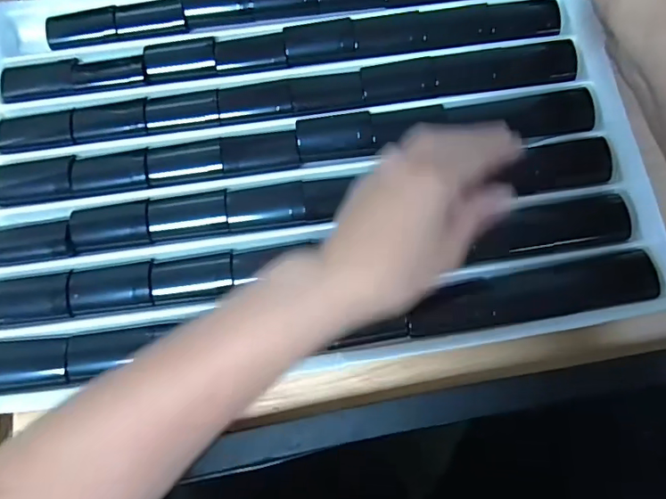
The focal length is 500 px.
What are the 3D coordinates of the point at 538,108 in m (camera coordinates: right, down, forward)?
(0.162, -0.112, 0.388)

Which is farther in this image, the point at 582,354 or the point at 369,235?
the point at 582,354

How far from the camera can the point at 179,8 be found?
16.24 inches

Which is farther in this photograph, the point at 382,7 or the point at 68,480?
the point at 382,7

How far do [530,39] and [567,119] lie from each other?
7.4 cm

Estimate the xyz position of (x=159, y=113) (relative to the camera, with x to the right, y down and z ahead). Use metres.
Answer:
(-0.136, -0.107, 0.385)

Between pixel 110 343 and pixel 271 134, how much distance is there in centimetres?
18.8

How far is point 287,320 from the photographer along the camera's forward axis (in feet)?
0.903

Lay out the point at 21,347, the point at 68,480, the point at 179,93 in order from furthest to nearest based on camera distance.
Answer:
1. the point at 179,93
2. the point at 21,347
3. the point at 68,480

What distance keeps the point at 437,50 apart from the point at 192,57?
7.91 inches

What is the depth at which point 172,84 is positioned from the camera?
0.395m

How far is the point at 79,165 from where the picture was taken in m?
0.377

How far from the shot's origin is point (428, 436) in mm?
537

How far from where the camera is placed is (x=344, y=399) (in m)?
0.352

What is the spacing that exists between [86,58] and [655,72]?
41.6 centimetres

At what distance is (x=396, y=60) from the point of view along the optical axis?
39.7cm

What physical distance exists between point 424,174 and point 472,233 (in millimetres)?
49

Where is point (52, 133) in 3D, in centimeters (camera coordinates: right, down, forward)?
(-22.0, -9.2, 38.7)

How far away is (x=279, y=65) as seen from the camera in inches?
15.77

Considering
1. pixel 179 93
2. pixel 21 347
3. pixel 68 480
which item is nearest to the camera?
pixel 68 480

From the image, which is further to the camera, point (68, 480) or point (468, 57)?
point (468, 57)

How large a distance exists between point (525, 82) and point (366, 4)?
148 mm

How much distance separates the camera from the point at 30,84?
1.324 ft
